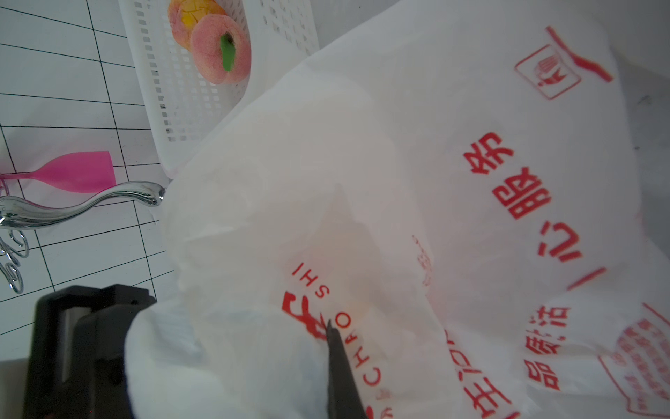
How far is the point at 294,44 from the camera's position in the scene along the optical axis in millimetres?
189

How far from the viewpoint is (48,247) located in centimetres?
50.8

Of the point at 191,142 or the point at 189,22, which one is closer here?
the point at 189,22

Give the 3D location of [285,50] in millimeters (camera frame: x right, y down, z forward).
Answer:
(-30, -110, 174)

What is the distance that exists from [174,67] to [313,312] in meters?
0.389

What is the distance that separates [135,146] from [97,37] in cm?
22.5

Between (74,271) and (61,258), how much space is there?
0.037 meters

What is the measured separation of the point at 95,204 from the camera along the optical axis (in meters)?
0.466

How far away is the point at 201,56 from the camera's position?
27.2 cm

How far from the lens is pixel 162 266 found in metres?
0.674

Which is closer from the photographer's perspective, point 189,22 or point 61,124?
point 189,22

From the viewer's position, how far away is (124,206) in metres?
0.598

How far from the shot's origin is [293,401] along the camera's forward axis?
0.080m

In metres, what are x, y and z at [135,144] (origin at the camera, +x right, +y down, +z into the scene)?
(-0.485, -0.154, 0.595)

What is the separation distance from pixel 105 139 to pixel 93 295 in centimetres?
62.0

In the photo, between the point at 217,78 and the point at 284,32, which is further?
the point at 217,78

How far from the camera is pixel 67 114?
1.655ft

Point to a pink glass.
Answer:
[79,176]
